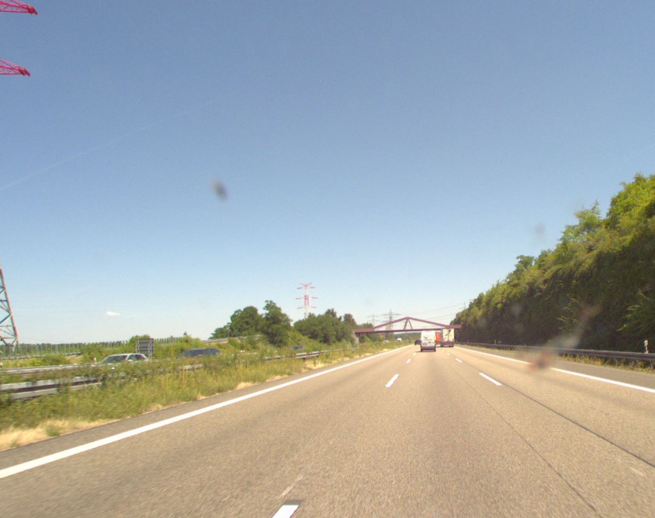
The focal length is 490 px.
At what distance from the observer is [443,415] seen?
926 centimetres

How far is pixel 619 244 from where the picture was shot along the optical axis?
31774mm

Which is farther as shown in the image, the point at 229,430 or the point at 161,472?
the point at 229,430

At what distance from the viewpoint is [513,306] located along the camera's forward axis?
72.2m

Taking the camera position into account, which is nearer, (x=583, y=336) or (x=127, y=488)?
(x=127, y=488)

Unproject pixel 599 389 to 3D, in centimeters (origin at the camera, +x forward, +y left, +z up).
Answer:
(1252, -772, -358)

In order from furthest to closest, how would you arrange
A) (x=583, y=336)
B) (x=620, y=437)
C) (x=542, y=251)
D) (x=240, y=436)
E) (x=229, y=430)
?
(x=542, y=251)
(x=583, y=336)
(x=229, y=430)
(x=240, y=436)
(x=620, y=437)

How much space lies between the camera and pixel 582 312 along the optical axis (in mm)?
37486

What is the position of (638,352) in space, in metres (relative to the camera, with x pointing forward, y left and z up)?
(23.75, -16.87, -4.79)

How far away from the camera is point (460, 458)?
5.78 meters

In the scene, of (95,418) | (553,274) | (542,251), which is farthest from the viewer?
(542,251)

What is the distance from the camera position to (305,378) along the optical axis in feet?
67.2

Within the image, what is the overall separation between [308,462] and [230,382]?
434 inches

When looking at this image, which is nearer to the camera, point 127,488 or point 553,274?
point 127,488

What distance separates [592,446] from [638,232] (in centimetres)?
3034

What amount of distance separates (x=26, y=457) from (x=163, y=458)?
6.47ft

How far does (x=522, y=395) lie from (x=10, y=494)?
1065 cm

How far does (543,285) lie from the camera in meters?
53.7

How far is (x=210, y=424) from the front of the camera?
371 inches

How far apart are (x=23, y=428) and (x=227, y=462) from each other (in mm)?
4987

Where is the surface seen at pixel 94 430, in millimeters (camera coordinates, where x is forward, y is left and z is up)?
(9328, 3999, -3043)

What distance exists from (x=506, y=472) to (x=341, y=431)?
352 centimetres

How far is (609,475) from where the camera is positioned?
4606 millimetres
